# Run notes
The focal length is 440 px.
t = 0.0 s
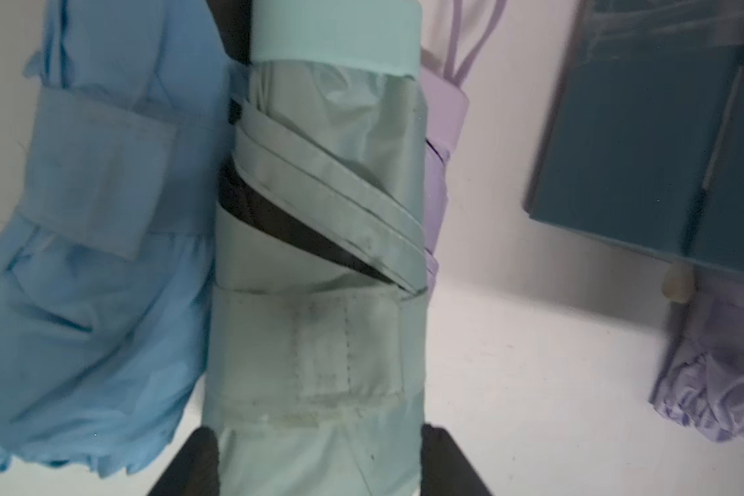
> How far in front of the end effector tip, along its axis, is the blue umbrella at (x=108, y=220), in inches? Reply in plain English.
Still 1.1 inches.
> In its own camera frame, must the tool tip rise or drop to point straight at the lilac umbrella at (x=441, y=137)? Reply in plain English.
That's a move up.
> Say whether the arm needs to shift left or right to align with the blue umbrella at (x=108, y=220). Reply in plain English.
Hmm, left.
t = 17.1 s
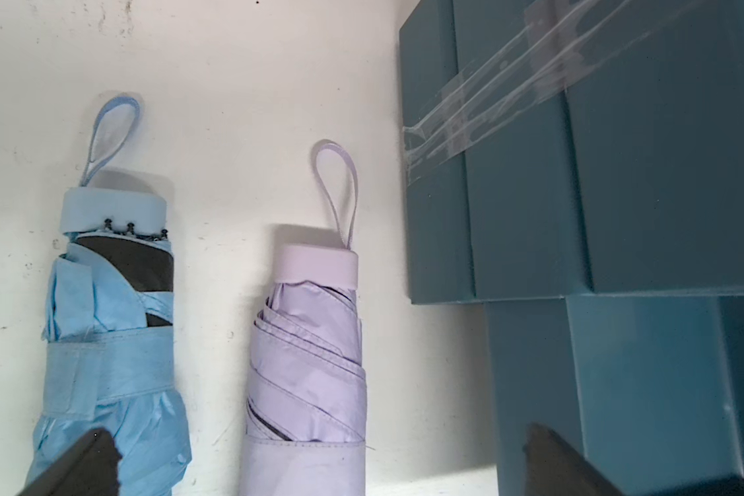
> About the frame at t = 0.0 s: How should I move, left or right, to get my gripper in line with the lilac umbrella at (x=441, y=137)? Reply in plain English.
Right, I think.
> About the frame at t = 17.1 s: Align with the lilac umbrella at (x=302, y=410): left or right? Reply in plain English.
Confirmed: left.
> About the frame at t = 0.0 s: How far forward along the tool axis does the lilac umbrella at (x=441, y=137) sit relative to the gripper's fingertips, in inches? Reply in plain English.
The lilac umbrella at (x=441, y=137): 4.2 inches.
